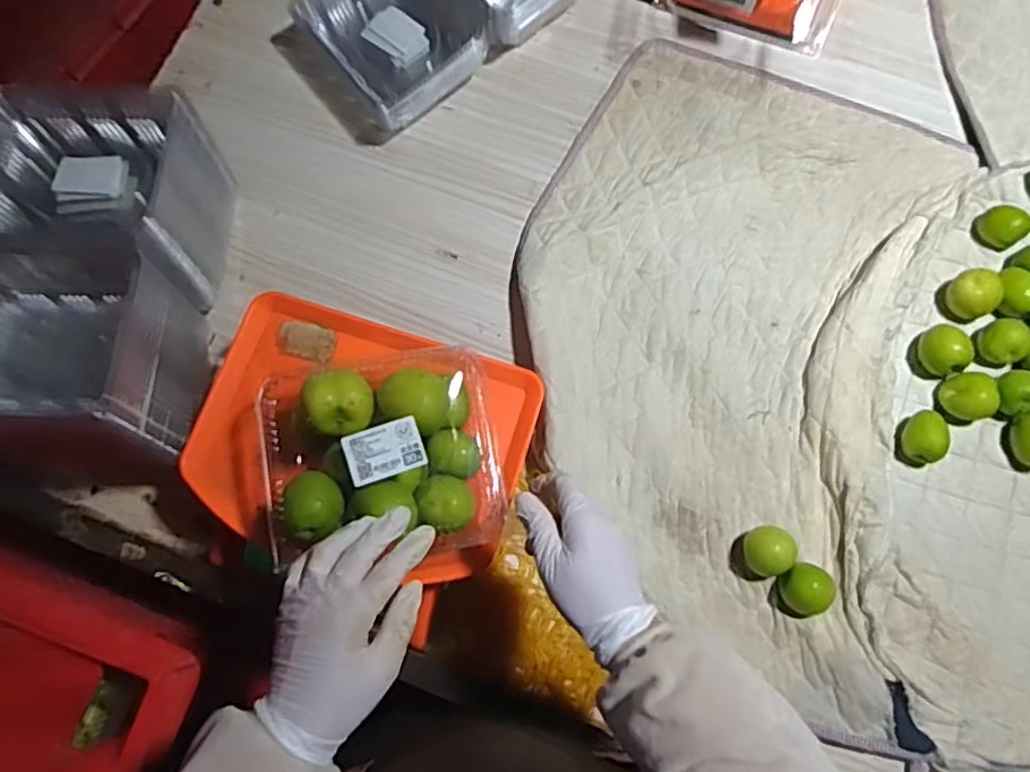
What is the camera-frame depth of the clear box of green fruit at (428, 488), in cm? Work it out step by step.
Edges: (262, 472), (496, 444)
True size parallel to the image plane ~ 19.8 cm
Size in pixels = sqrt((496 - 262)**2 + (472 - 444)**2) = 236 px
Focal length ~ 680 px
Distance = focal length * true size / size in pixels = 680 * 19.8 / 236 = 57.1 cm
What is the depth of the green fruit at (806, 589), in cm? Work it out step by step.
Edges: (776, 589), (837, 589)
True size parallel to the image plane ~ 6.2 cm
Size in pixels = 837 - 776 = 61 px
Distance = focal length * true size / size in pixels = 680 * 6.2 / 61 = 69.1 cm
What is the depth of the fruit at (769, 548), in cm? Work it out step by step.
Edges: (741, 552), (798, 552)
True size parallel to the image plane ~ 5.8 cm
Size in pixels = 798 - 741 = 57 px
Distance = focal length * true size / size in pixels = 680 * 5.8 / 57 = 69.2 cm
